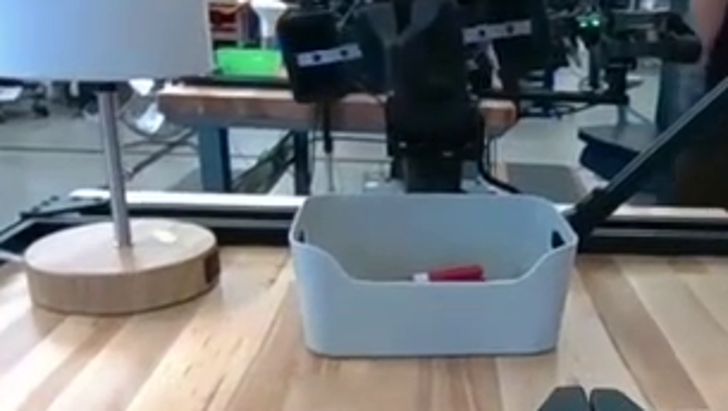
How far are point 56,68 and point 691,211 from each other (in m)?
0.589

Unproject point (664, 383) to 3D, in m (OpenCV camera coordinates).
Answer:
(0.199, 0.117, 0.479)

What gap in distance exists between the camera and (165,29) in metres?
0.611

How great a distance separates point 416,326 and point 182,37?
27.8 centimetres

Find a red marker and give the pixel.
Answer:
(447, 273)

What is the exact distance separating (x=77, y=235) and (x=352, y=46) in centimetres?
28.6

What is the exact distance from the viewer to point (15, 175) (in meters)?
3.989

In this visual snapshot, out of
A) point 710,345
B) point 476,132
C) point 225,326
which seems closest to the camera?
point 710,345

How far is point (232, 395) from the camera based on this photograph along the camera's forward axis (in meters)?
0.489

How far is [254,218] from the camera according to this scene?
0.815 m

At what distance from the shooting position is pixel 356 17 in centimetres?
56.6

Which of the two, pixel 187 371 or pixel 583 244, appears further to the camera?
pixel 583 244

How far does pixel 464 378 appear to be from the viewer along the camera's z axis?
50.0cm

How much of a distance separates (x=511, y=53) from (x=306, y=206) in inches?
7.83

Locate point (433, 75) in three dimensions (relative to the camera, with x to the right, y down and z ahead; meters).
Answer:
(0.050, -0.089, 0.550)

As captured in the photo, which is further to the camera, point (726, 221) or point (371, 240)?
point (726, 221)

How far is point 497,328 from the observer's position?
0.521 metres

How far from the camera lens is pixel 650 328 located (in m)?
0.564
